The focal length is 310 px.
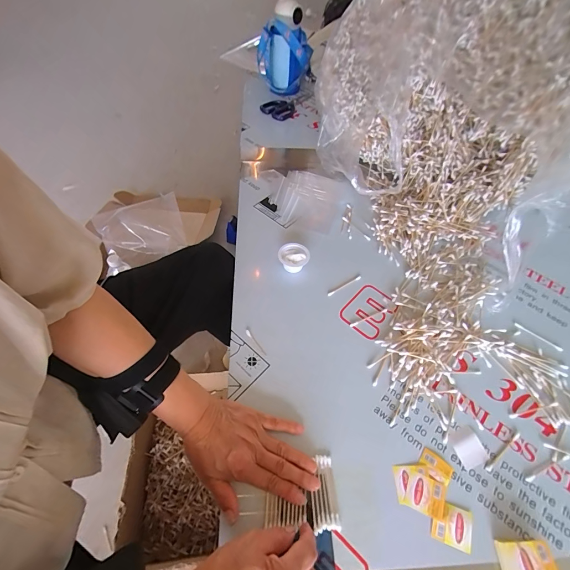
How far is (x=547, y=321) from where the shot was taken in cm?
52.4

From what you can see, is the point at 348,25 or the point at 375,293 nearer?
the point at 375,293

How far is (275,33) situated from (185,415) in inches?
37.39

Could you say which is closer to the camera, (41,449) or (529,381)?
(41,449)

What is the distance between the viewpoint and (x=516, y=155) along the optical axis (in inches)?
20.87

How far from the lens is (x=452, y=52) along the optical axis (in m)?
0.57

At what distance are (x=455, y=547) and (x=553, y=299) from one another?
433 millimetres

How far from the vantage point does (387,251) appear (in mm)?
590

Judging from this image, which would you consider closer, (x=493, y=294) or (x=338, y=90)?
(x=493, y=294)

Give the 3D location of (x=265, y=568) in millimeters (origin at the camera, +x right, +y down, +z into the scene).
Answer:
(-17, 248, 274)

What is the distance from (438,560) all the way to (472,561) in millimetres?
38

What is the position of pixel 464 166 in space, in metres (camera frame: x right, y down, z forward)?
(0.356, -0.234, 0.619)

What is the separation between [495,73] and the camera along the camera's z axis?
51.9cm

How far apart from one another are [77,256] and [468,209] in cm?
65.3

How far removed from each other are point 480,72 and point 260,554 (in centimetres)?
75.3

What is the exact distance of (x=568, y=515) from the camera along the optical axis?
0.37 meters

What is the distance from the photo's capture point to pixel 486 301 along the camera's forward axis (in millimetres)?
502

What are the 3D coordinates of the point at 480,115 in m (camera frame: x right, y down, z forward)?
(0.360, -0.313, 0.577)

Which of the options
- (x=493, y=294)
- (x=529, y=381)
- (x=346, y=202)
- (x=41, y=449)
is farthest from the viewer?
(x=346, y=202)

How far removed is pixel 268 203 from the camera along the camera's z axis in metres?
0.65

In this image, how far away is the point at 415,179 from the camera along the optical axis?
64.1 centimetres

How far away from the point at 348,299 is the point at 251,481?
0.990 feet

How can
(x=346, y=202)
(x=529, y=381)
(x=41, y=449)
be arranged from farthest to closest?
(x=346, y=202) → (x=529, y=381) → (x=41, y=449)
